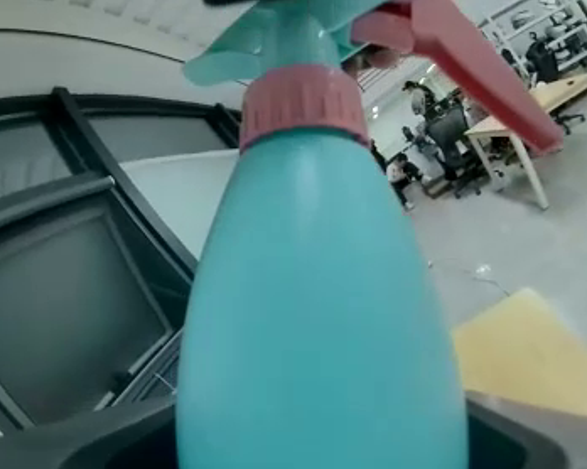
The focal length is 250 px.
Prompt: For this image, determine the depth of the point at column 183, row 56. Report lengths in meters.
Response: 1.837 meters

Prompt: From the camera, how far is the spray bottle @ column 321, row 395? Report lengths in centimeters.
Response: 4.3 centimeters

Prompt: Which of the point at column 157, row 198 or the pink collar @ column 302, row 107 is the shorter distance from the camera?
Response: the pink collar @ column 302, row 107

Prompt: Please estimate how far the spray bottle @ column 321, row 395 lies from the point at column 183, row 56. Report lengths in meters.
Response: 2.503 meters

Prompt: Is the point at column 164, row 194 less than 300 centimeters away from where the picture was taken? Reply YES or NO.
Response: YES

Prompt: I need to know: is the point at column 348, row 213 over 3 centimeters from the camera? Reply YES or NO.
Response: YES

